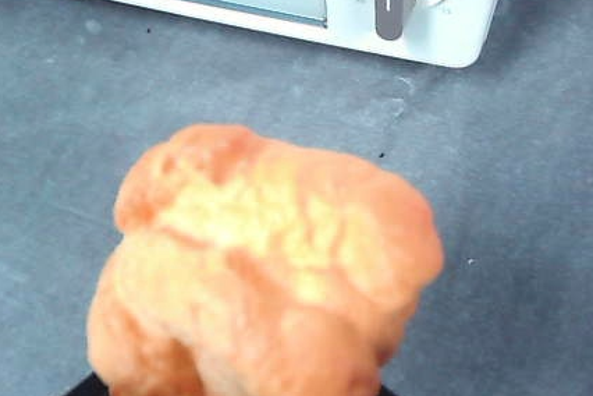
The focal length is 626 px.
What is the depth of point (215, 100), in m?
0.321
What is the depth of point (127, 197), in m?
0.105
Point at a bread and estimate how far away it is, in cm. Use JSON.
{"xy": [255, 321], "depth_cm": 8.4}
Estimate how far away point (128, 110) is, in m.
0.330
